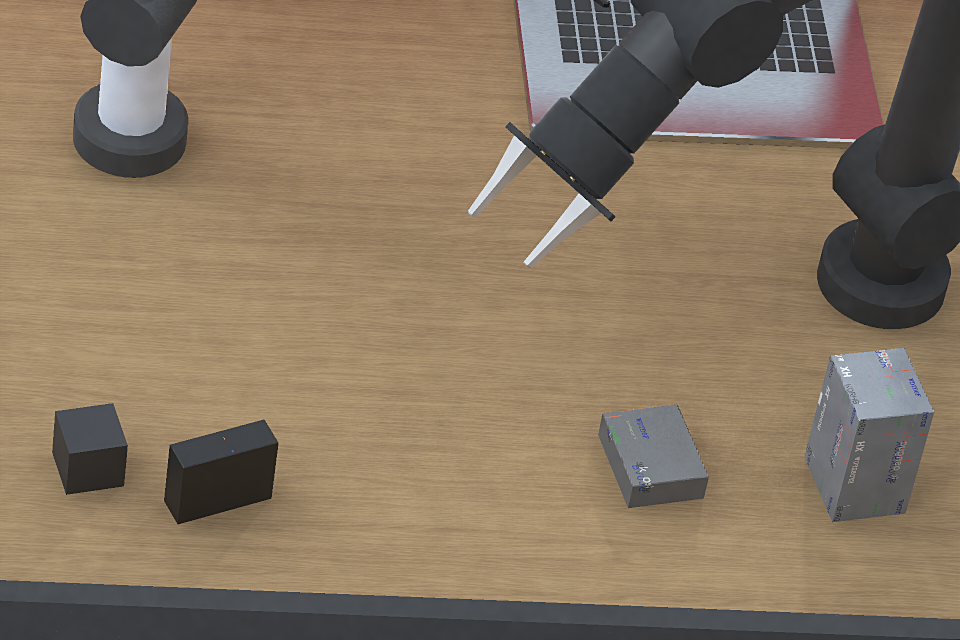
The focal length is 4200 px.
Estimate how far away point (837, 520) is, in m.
3.600
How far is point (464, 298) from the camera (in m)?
3.743
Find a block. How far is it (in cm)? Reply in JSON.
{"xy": [89, 448], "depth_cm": 348.8}
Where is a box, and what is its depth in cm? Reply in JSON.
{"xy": [653, 456], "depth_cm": 359.2}
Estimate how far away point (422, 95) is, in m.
3.932
